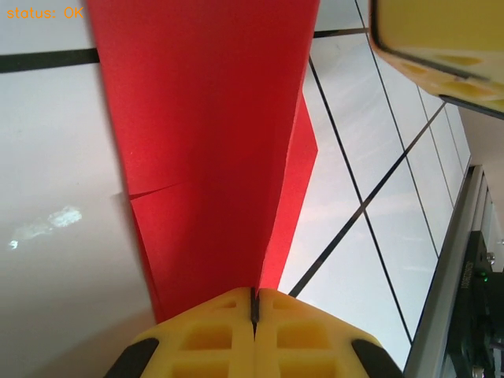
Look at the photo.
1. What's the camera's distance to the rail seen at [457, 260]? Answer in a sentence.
The photo places the rail seen at [457, 260] at a depth of 31.3cm.
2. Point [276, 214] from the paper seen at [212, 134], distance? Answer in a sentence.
A string stretched from point [276, 214] to the paper seen at [212, 134] would measure 4.2cm.
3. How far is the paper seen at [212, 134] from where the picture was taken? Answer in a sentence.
From the lens, the paper seen at [212, 134] is about 10.3cm away.
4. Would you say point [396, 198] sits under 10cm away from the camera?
no
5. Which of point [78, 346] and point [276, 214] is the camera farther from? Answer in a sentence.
Of the pair point [78, 346] and point [276, 214], the one farther out is point [276, 214].
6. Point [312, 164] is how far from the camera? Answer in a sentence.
From the look of it, point [312, 164] is 14.9cm from the camera.
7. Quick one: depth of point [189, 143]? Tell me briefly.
The camera sees point [189, 143] at a depth of 9.8cm.
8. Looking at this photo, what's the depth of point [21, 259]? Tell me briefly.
Point [21, 259] appears at a camera distance of 6.5cm.
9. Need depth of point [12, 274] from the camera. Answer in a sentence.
From where the picture was taken, point [12, 274] is about 6.3cm away.
